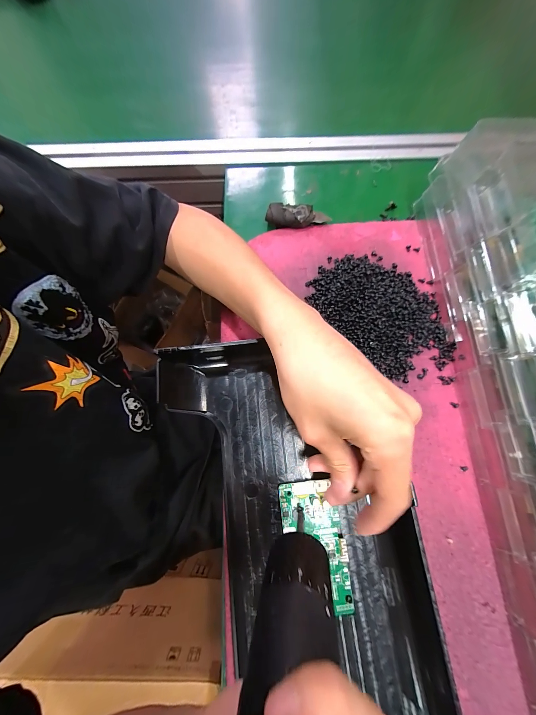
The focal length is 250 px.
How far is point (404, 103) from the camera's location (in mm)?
966

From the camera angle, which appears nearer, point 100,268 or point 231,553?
point 231,553

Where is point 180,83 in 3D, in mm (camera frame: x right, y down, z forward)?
(-182, -573, 516)

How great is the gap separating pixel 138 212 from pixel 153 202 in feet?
0.055

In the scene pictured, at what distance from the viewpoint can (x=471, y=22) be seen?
28.92 inches

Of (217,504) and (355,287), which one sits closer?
(355,287)

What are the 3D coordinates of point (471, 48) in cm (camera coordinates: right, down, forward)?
(66.5, -100.9, 80.5)

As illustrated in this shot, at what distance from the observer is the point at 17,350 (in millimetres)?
192

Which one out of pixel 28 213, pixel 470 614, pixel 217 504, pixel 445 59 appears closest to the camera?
pixel 28 213

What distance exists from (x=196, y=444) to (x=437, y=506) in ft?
1.029

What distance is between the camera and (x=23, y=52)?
0.413m

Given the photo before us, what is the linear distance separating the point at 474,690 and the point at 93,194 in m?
0.491

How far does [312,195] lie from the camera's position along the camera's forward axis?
305mm

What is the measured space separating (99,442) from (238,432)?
0.160 metres

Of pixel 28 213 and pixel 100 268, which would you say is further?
pixel 100 268

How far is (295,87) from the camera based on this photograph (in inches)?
26.66

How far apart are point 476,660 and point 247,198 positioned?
1.676 feet

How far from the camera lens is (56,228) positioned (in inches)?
7.48

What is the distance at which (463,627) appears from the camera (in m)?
0.196

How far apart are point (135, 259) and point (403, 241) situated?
28.5 centimetres

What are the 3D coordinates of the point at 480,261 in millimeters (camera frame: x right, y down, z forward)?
(187, -85, 218)

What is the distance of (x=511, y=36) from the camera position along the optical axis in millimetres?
784

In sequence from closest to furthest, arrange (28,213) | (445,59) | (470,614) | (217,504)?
1. (28,213)
2. (470,614)
3. (217,504)
4. (445,59)
